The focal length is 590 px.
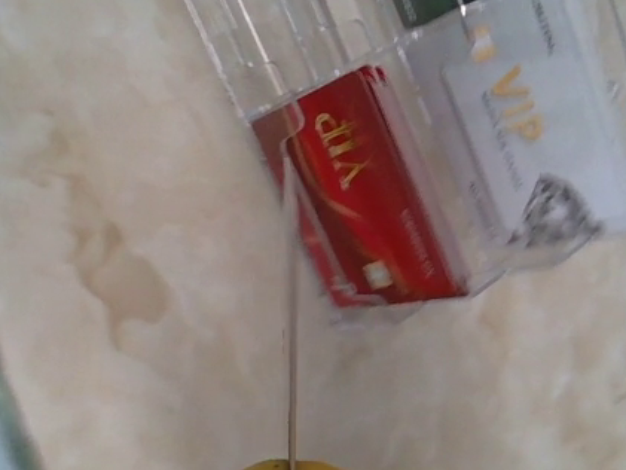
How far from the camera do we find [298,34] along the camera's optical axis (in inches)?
10.07

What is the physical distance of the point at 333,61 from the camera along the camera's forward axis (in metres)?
0.263

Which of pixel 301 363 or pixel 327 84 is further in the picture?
pixel 301 363

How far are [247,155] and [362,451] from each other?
5.45 inches

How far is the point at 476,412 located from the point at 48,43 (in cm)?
25.4

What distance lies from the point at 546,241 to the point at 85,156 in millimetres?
173

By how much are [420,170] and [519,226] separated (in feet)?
0.160

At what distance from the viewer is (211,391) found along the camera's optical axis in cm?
22.1

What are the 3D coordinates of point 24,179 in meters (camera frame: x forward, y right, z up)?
(0.192, -0.096, 0.019)

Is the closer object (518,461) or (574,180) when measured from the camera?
(574,180)

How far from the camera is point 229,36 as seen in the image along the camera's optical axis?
239mm

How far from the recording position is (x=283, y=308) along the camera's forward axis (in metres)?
0.242

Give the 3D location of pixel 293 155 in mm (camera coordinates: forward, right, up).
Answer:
(231, -8, 31)

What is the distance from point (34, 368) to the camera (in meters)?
0.188

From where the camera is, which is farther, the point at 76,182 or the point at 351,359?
the point at 351,359

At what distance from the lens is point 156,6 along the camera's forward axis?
0.733 feet

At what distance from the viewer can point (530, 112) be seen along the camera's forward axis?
212mm
